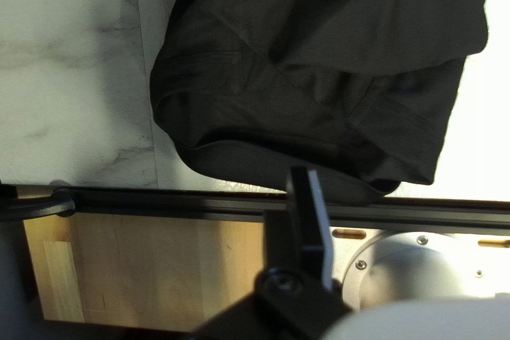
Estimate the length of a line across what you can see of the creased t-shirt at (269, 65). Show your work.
True span ≈ 21.4 cm
Edges: (154, 65), (462, 65)
Apparent span = 462 - 154 = 308 px
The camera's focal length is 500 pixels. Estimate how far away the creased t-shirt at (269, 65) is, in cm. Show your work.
Distance = focal length * true span / apparent span = 500 * 21.4 / 308 = 34.7 cm
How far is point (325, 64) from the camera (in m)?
0.342
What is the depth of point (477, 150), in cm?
38.7
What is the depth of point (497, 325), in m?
0.073
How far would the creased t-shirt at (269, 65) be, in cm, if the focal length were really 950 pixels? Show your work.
Distance = focal length * true span / apparent span = 950 * 21.4 / 308 = 66.0 cm
